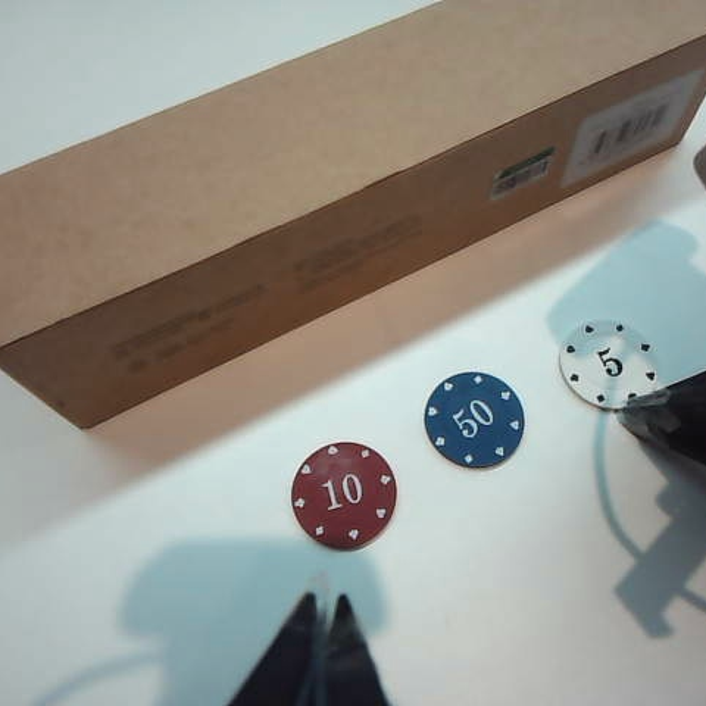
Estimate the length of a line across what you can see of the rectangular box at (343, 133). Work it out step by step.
True size ~ 9.1 cm
Endpoints: (311, 53), (401, 277)
Size in the image = sqrt((401 - 311)**2 + (277 - 53)**2) = 241 px
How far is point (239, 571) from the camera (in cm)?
23.7
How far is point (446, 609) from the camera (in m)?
0.23
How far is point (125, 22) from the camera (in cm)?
34.5
